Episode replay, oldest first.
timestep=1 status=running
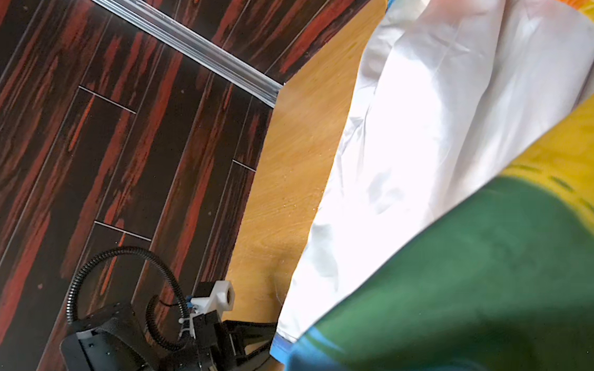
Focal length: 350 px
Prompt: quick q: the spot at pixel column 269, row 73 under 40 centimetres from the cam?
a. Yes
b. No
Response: b

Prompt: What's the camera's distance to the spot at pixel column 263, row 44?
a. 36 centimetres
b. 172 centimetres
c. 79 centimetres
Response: c

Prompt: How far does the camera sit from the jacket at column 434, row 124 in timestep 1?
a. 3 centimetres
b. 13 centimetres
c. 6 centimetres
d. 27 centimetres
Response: d

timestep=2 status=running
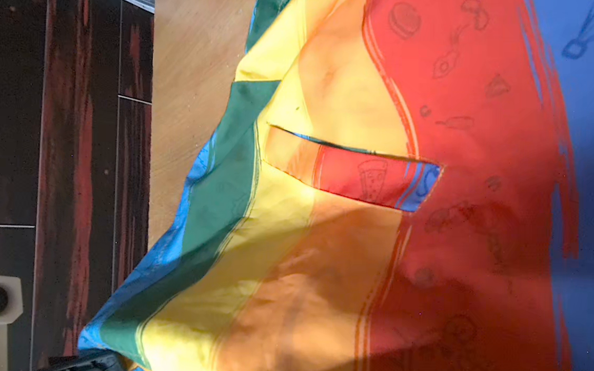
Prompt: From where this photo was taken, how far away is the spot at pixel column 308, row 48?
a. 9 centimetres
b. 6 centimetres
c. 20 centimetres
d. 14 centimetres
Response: c

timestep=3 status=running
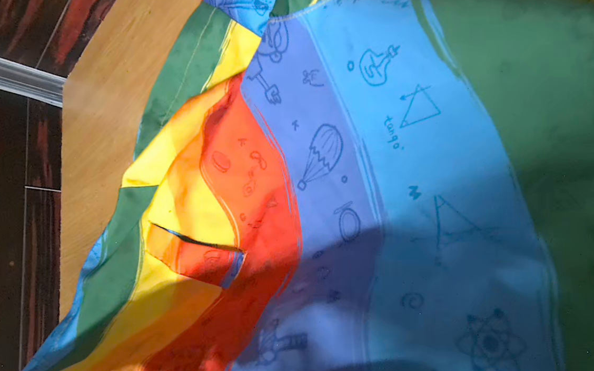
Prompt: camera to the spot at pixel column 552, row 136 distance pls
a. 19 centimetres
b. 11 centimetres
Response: b

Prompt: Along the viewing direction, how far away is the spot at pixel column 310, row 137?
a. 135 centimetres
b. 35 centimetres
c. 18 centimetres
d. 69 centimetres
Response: c

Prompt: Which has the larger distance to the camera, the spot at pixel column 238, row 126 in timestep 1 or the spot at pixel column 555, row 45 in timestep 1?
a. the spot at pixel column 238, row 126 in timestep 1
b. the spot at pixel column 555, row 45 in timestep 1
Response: a

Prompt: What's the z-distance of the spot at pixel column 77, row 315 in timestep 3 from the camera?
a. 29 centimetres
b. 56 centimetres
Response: a

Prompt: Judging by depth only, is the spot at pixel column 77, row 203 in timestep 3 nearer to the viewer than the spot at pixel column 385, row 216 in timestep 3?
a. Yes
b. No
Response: b

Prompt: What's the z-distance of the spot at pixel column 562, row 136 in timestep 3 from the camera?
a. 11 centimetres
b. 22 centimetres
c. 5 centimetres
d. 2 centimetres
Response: a

